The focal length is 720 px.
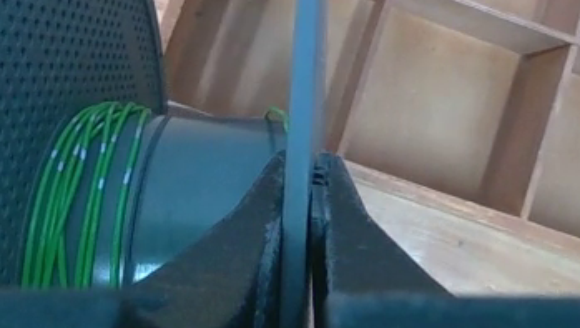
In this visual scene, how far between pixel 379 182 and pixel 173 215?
15.0 cm

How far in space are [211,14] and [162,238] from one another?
0.646ft

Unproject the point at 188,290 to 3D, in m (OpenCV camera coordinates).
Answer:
(-0.011, 0.014, 0.082)

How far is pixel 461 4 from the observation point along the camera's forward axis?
0.30 metres

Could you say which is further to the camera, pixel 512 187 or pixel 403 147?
pixel 403 147

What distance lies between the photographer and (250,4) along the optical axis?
341 millimetres

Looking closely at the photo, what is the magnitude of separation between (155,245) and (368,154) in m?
0.20

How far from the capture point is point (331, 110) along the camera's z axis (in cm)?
34.1

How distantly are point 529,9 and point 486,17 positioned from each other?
0.06m

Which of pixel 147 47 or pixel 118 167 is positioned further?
pixel 147 47

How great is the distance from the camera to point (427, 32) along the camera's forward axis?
1.139 feet

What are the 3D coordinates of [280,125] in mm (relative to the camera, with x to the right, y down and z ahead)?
(-2, -10, 184)

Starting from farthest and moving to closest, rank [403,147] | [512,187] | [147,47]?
[403,147] > [512,187] > [147,47]

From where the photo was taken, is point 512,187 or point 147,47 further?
point 512,187

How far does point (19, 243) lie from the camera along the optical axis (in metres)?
0.16

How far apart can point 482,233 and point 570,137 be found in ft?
0.22

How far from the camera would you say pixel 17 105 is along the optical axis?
0.15 m

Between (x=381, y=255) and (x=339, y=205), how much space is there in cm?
2.1

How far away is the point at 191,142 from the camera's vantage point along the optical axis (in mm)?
178

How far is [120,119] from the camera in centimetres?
18.1

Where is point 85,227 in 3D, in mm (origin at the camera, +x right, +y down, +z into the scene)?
(-45, 13, 163)

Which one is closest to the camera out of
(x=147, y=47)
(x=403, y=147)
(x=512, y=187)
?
(x=147, y=47)

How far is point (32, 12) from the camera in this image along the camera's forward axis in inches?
6.06
